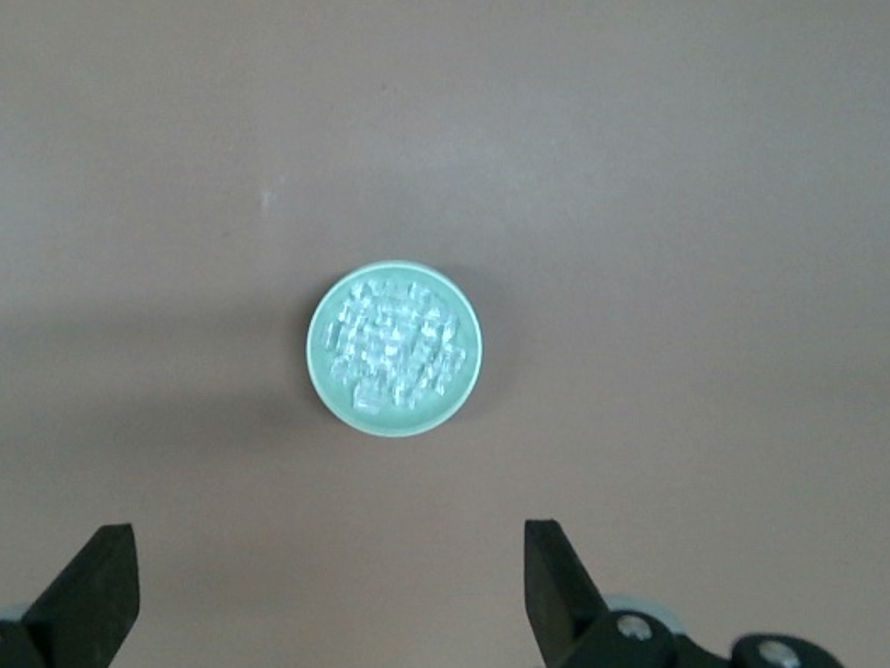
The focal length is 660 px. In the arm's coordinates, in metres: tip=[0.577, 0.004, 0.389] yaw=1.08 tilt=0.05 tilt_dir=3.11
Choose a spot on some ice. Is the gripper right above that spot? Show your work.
Ice: at (391, 340)
Spot straight below the gripper: (366, 334)
Gap right in the picture ≈ 0.021 m
Gap up in the picture ≈ -0.006 m
Picture right, in the arm's axes = (cos(yaw), sin(yaw)) = (cos(1.08), sin(1.08)) = (0.471, 0.882)
Picture up, in the arm's axes = (-sin(yaw), cos(yaw)) = (-0.882, 0.471)
Move = gap right × picture right + gap up × picture up = 0.021 × (0.471, 0.882) + (-0.006) × (-0.882, 0.471) = (0.015, 0.016) m
Goal = tip + move = (0.577, 0.004) + (0.015, 0.016) = (0.592, 0.020) m
Distance to move = √(0.015² + 0.016²) = 0.022 m
Lined up (within 0.02 m)? 0.022 ≥ 0.02, so no
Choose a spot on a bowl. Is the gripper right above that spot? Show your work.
Bowl: at (323, 374)
Spot straight below the gripper: (366, 334)
Gap right in the picture ≈ -0.034 m
Gap up in the picture ≈ -0.030 m
Picture right, in the arm's axes = (cos(yaw), sin(yaw)) = (cos(1.08), sin(1.08)) = (0.471, 0.882)
Picture up, in the arm's axes = (-sin(yaw), cos(yaw)) = (-0.882, 0.471)
Move = gap right × picture right + gap up × picture up = -0.034 × (0.471, 0.882) + (-0.030) × (-0.882, 0.471) = (0.010, -0.044) m
Goal = tip + move = (0.577, 0.004) + (0.010, -0.044) = (0.587, -0.040) m
Distance to move = √(0.010² + (-0.044)²) = 0.045 m
Lined up (within 0.02 m)? 0.045 ≥ 0.02, so no
